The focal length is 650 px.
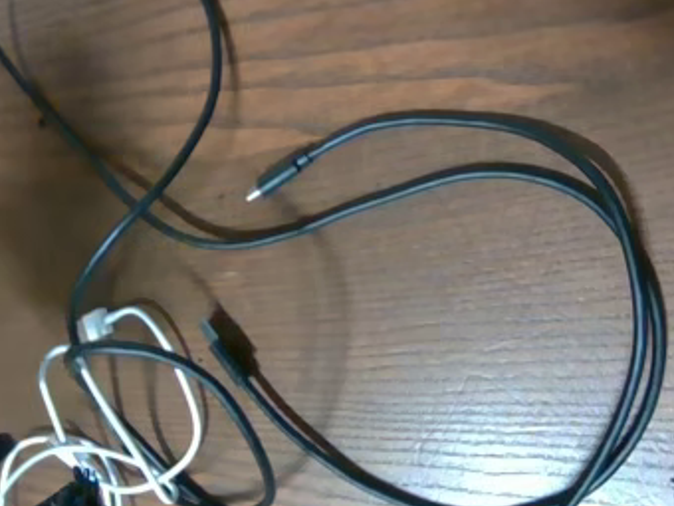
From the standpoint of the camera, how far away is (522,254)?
239 mm

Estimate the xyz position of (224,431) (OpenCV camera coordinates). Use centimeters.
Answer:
(-5.3, 8.5, 30.5)

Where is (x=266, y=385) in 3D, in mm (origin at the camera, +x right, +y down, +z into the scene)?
(-32, 61, 293)

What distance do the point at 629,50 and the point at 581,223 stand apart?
2.42 inches

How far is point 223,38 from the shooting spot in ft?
0.986

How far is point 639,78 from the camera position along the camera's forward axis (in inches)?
8.65

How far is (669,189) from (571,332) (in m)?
0.060

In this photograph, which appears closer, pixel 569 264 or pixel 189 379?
pixel 569 264

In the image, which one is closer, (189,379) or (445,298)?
(445,298)

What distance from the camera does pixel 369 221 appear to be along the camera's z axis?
268 millimetres

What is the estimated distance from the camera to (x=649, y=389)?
0.218 m

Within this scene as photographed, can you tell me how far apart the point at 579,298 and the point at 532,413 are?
1.86 inches

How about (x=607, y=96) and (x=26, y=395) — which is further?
(x=26, y=395)

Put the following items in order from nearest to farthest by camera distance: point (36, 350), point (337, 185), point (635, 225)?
point (635, 225), point (337, 185), point (36, 350)

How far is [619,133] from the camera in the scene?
0.731 ft

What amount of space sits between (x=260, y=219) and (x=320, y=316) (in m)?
0.052

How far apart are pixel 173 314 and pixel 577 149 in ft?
0.655

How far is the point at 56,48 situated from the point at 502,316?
270 millimetres

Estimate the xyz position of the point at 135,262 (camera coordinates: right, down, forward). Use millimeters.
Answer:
(-100, 5, 328)

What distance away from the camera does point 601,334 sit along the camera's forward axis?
226 mm

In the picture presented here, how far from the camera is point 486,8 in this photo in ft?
0.802

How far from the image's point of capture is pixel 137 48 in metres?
0.324

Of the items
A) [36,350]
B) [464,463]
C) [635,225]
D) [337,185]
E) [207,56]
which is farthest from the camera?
[36,350]
